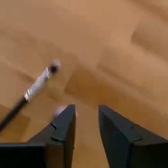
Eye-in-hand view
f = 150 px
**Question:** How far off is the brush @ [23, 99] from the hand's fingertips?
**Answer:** 3.7 in

